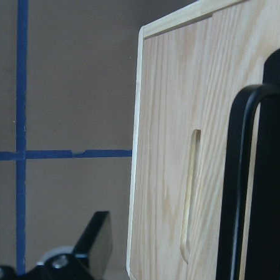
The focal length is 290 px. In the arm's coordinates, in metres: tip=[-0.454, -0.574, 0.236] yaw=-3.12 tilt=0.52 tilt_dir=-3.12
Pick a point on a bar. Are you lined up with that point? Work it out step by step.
Bar: pixel (256, 188)
Spot straight below the gripper: (94, 146)
Gap right in the image: about 0.044 m
Gap up in the image: about 0.009 m (as if seen from straight overhead; perspective puts the point's pixel below the landing spot)
Image right, in the arm's axes = (cos(yaw), sin(yaw)) = (cos(-3.12), sin(-3.12)) = (-1.000, -0.022)
Image up, in the arm's axes = (-sin(yaw), cos(yaw)) = (0.022, -1.000)
Move = gap right * image right + gap up * image up = 0.044 * (-1.000, -0.022) + 0.009 * (0.022, -1.000) = (-0.044, -0.010) m
Target = tip + move = (-0.454, -0.574) + (-0.044, -0.010) = (-0.498, -0.584) m
Distance to move = sqrt((-0.044)^2 + (-0.010)^2) = 0.045 m
Lined up (within 0.02 m)? 0.045 >= 0.02, so no
